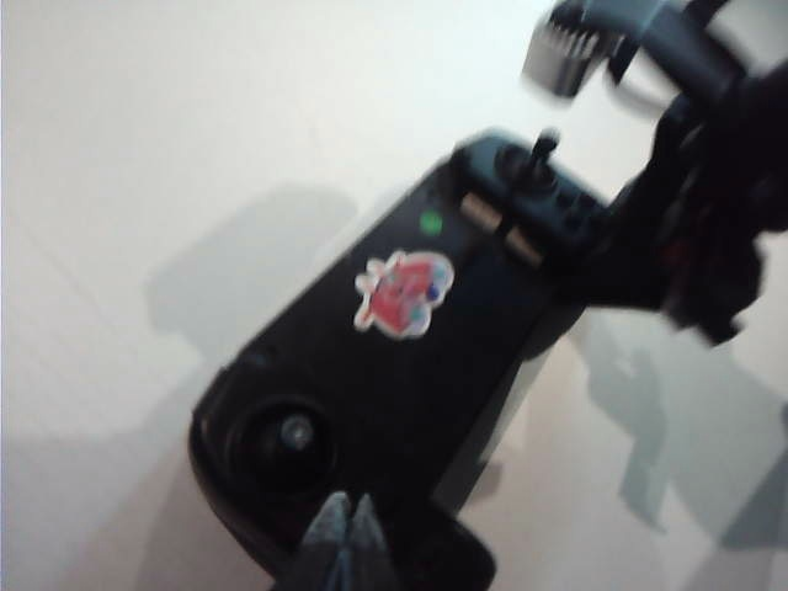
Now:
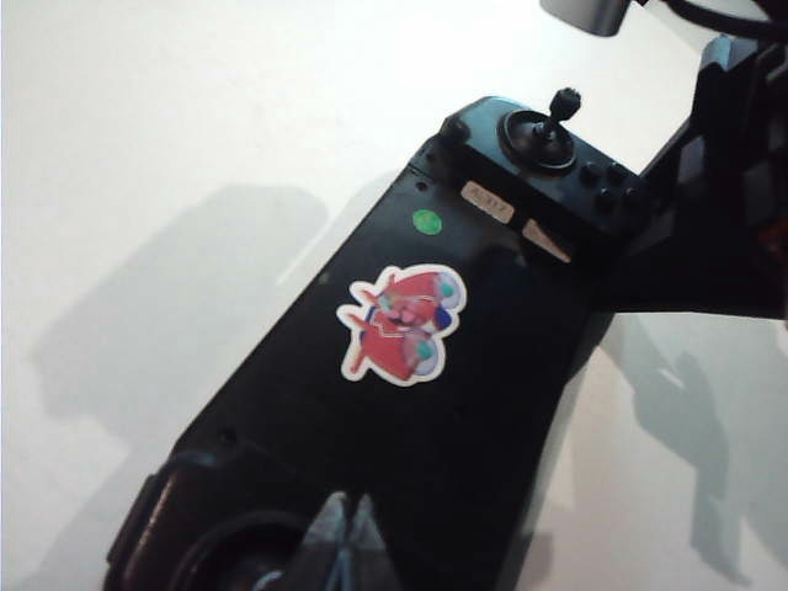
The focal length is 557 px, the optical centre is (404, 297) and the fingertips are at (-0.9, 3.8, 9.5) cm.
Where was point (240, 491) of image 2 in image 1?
[279, 383]
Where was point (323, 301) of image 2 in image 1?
[345, 270]
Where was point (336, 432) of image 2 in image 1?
[345, 362]
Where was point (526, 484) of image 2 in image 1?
[476, 413]
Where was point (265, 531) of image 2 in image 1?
[293, 409]
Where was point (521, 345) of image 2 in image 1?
[490, 320]
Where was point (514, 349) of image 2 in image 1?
[483, 322]
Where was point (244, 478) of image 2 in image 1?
[282, 377]
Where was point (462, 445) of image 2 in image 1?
[433, 382]
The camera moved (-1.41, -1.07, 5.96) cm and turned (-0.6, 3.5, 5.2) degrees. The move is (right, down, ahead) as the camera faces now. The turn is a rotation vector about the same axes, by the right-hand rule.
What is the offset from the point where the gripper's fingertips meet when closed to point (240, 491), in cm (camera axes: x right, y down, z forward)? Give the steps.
In image 1: (279, 383)
Lens distortion: small
With the camera's turn undone = (279, 383) rotated by (0.6, -3.5, -5.2) degrees = (251, 391)
Disparity in y = 391 - 491 = -100 px
Pixels from centre = 391 - 297 = 94 px
Depth = (focal length * move down - pixels from centre * move ahead) / disparity = (557 * (-1.07) - 94 * 5.96) / (-100) = (-595.99 - 560.24) / (-100) = -1156.23 / (-100) = 11.6 cm
Right of the camera = (x - centre x) * depth / focal length = (240 - 404) * 11.6 / 557 = -3.4 cm
Down from the camera = (y - centre y) * depth / focal length = (491 - 297) * 11.6 / 557 = 4.0 cm
Offset = (right, down, depth) - fingertips = (-3.4, 4.0, 11.6) - (-0.9, 3.8, 9.5) = (-2.5, 0.2, 2.1) cm
Is that point where the fingertips would close? no
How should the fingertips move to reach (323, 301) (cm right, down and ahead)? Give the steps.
In image 1: (345, 270)
Lens distortion: small
With the camera's turn undone = (345, 270) rotated by (0.6, -3.5, -5.2) degrees = (308, 271)
Disparity in y = 271 - 301 = -30 px
Pixels from centre = 271 - 297 = -26 px
Depth = (focal length * move down - pixels from centre * move ahead) / disparity = (557 * (-1.07) - (-26) * 5.96) / (-30) = (-595.99 - (-154.96)) / (-30) = -441.03 / (-30) = 14.7 cm
Right of the camera = (x - centre x) * depth / focal length = (323 - 404) * 14.7 / 557 = -2.1 cm
Down from the camera = (y - centre y) * depth / focal length = (301 - 297) * 14.7 / 557 = 0.1 cm
Offset = (right, down, depth) - fingertips = (-2.1, 0.1, 14.7) - (-0.9, 3.8, 9.5) = (-1.2, -3.7, 5.2) cm
Is that point where the fingertips would close? no
